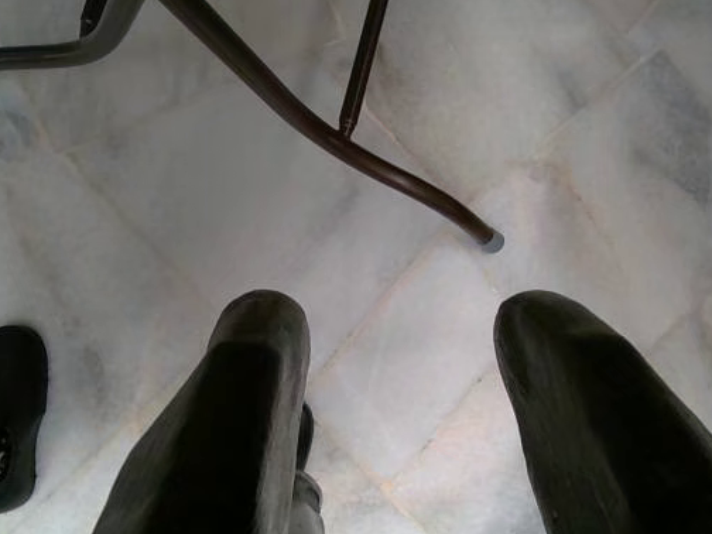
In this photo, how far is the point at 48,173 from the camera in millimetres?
663

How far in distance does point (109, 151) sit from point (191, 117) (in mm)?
101

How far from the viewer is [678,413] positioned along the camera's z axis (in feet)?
0.26

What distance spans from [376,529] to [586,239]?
41.7cm

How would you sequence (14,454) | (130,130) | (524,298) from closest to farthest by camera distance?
(524,298), (14,454), (130,130)

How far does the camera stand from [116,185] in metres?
0.66

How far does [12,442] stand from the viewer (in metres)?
0.58

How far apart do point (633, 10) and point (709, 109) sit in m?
0.15

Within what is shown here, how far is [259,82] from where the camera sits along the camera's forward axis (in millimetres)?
459

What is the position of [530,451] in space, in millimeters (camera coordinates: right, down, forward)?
(28, 30, 91)

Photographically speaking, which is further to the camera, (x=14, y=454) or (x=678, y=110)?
(x=678, y=110)

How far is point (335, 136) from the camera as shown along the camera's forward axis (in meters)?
0.53

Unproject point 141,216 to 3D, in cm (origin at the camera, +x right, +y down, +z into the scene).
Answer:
(-24.4, -5.6, 66.0)

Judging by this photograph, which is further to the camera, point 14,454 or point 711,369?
point 711,369

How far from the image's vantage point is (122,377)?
25.36 inches

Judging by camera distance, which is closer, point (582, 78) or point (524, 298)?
point (524, 298)

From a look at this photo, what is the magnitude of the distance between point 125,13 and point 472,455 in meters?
0.55

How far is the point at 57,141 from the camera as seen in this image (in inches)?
26.21

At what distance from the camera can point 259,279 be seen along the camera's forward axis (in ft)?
2.16

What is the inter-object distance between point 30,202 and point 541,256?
1.944 ft

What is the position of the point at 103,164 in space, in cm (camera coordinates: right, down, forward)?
(-28.8, -11.6, 66.4)

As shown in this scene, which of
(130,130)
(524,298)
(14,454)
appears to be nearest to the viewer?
(524,298)

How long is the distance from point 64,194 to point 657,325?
709 mm
